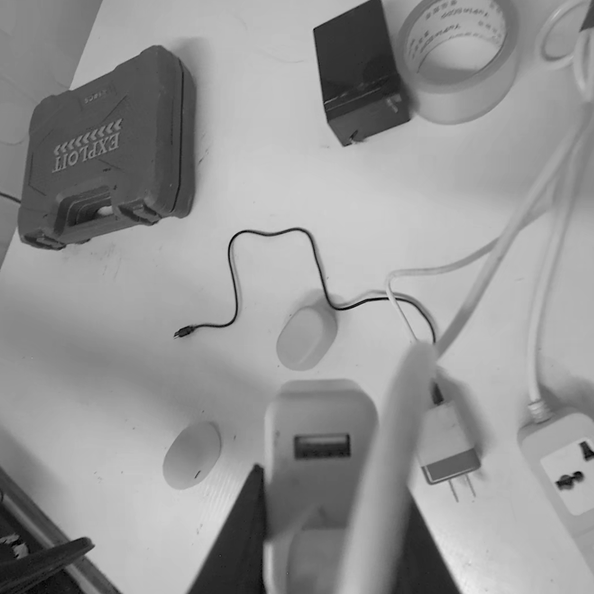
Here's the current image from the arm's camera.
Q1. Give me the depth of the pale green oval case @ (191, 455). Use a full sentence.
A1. In this image, the depth of the pale green oval case @ (191, 455) is roughly 38.1 cm.

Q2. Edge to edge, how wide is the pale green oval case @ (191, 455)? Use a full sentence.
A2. Side to side, the width of the pale green oval case @ (191, 455) is about 4.9 cm.

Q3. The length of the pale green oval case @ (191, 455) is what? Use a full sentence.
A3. At its longest, the pale green oval case @ (191, 455) measures roughly 7.5 cm.

